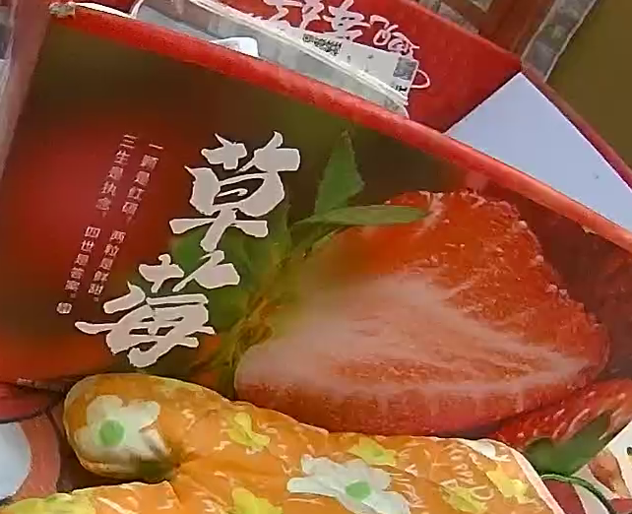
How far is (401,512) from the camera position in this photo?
197mm

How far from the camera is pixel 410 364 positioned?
0.862 ft

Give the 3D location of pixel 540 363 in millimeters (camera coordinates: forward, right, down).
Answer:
(282, 91, 38)

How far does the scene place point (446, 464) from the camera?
0.769ft

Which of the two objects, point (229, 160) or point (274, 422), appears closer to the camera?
point (229, 160)

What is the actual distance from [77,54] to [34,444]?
12.3 centimetres

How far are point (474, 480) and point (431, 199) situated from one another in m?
0.090

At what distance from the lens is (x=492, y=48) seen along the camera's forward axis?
1.514 ft

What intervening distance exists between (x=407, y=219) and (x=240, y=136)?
5.8cm

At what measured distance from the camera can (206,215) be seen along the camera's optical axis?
0.201 metres

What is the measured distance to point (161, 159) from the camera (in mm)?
186

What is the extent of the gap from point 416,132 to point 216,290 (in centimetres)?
7.6

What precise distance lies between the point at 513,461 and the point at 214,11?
0.280 m

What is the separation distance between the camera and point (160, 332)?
0.734 feet

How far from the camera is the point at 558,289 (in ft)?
0.841

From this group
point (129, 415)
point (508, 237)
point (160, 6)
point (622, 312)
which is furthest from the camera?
point (160, 6)

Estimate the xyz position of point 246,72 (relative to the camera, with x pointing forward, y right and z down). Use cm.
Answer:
(17.8, -1.5, -4.6)

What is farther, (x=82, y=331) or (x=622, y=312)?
(x=622, y=312)

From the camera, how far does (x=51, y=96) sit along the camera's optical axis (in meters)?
0.168

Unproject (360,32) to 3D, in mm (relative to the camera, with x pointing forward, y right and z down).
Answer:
(430, 32, -135)

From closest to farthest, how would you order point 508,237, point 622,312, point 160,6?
point 508,237
point 622,312
point 160,6

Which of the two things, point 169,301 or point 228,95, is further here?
point 169,301

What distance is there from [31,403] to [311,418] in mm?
103
